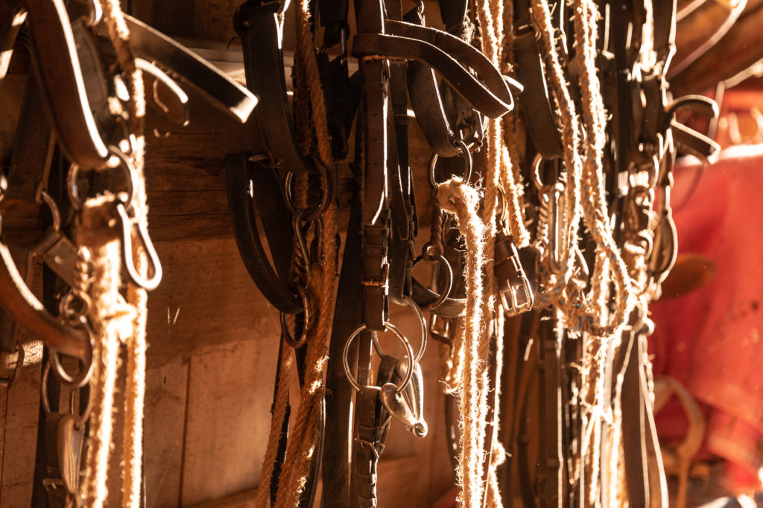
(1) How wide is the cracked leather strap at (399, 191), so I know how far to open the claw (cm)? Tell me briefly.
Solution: roughly 2.3 centimetres
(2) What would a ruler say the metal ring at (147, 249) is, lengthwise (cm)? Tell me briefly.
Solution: close to 7.8 centimetres
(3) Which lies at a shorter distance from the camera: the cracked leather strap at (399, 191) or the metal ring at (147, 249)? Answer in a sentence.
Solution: It looks like the metal ring is nearer.
